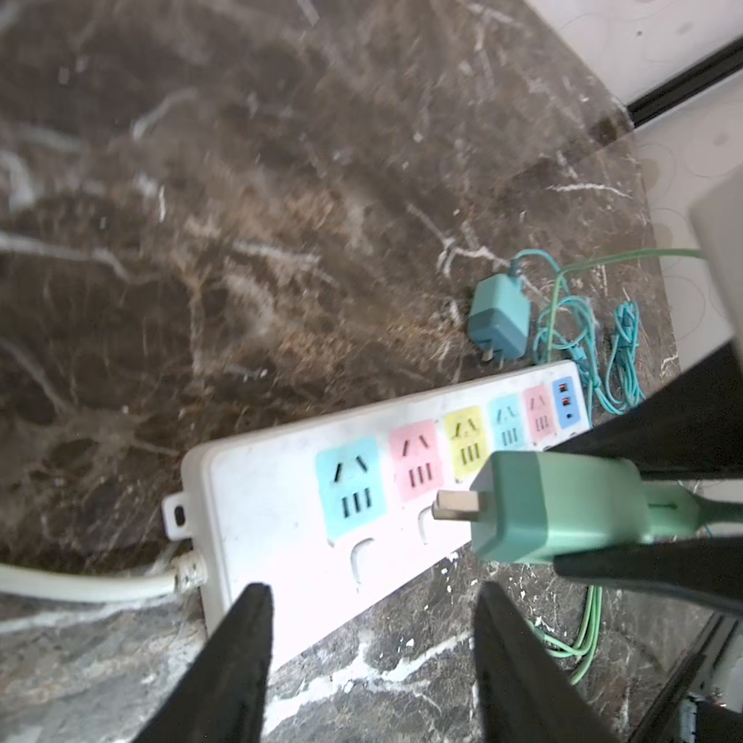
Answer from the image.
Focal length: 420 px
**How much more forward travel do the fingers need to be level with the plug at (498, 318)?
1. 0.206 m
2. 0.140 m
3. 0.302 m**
1.

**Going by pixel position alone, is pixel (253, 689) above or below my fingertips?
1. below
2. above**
1.

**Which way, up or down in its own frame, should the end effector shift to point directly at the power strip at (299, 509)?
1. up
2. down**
2.

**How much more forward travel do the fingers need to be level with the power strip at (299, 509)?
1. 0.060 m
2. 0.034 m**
1.

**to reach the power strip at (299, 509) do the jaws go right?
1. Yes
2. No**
2.

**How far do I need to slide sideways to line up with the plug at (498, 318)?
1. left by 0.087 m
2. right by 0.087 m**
2.

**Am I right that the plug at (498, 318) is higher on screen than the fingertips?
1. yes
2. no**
1.

